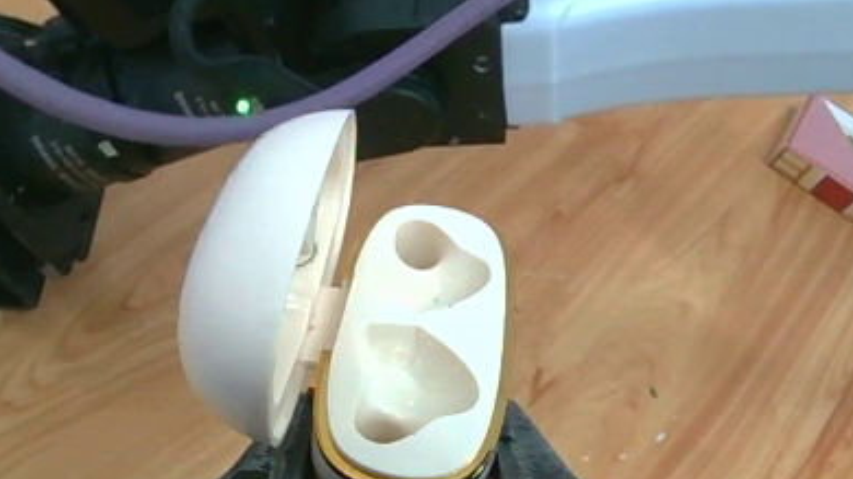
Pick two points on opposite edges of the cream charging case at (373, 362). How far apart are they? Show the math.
True span ≈ 4.2 cm
Opposite edges: (206, 224), (491, 460)
Span in the image = √((491 - 206)² + (460 - 224)²) = 370 px
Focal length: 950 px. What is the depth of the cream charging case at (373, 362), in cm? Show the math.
Distance = focal length × true span / span in the image = 950 × 4.2 / 370 = 10.8 cm
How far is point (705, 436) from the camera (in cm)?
50.8
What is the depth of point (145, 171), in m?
0.346
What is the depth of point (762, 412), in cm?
52.5
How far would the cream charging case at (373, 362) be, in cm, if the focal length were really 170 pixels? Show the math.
Distance = focal length × true span / span in the image = 170 × 4.2 / 370 = 1.9 cm
